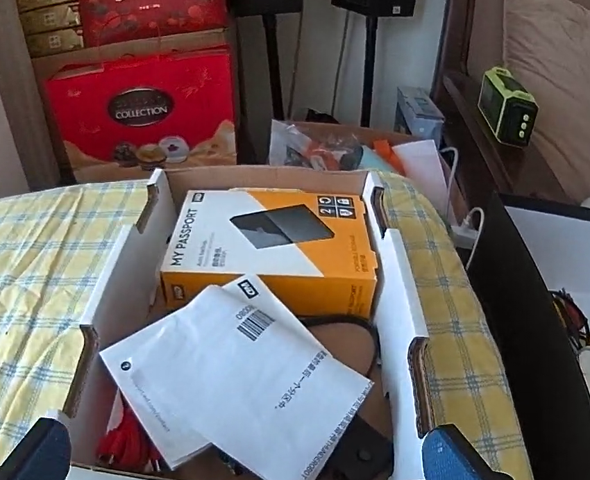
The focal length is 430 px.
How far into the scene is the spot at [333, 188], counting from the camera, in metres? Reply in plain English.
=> Around 0.348m.
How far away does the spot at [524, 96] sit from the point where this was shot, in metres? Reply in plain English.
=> 0.554m.
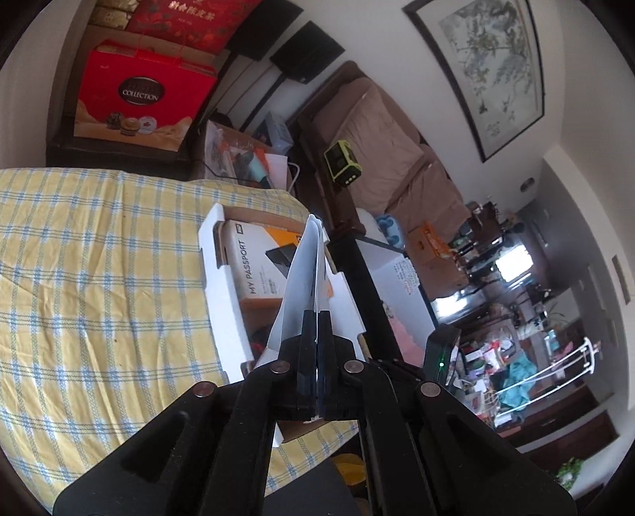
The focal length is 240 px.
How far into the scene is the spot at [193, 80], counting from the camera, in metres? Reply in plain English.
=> Around 0.389m.
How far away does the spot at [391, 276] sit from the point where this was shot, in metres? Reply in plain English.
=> 0.712m.
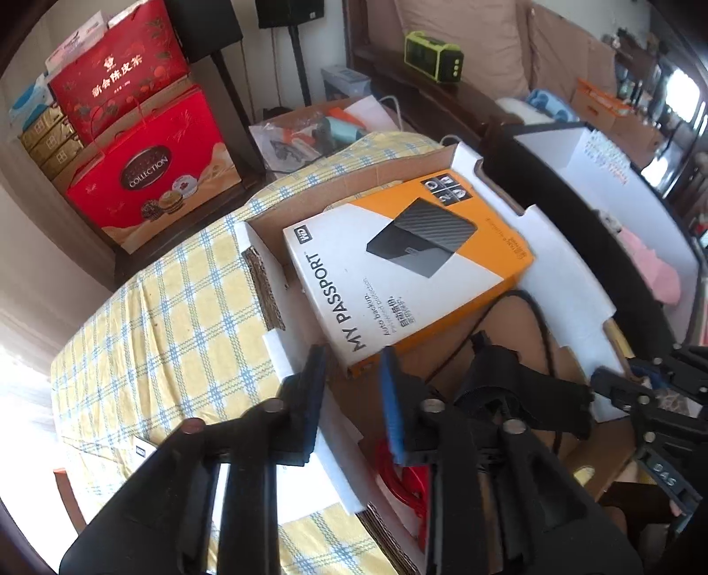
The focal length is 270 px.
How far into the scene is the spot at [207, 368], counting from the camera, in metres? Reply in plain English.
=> Around 0.178m.
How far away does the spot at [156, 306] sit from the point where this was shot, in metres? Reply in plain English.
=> 0.204m.
